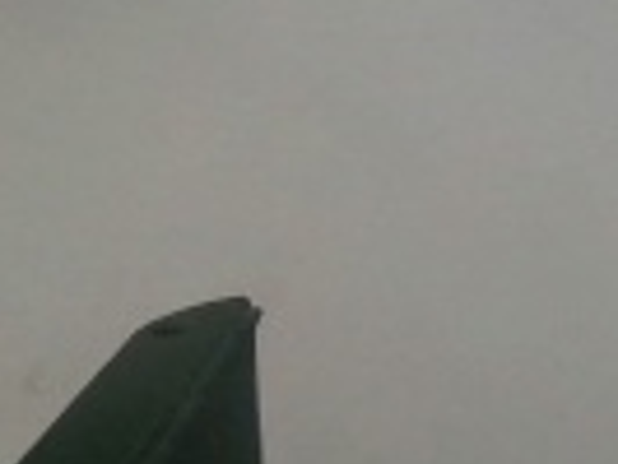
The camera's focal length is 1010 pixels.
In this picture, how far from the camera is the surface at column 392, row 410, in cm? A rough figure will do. It's 17 centimetres away.
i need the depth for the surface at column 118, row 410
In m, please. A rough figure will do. Somewhere near 0.08 metres.
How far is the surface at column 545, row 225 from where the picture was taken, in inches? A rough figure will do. The surface at column 545, row 225 sits about 8 inches away.
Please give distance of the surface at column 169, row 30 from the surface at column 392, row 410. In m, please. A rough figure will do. The distance is about 0.12 metres.
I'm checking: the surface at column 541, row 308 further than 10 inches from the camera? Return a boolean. False
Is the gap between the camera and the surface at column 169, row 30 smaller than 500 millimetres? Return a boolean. True
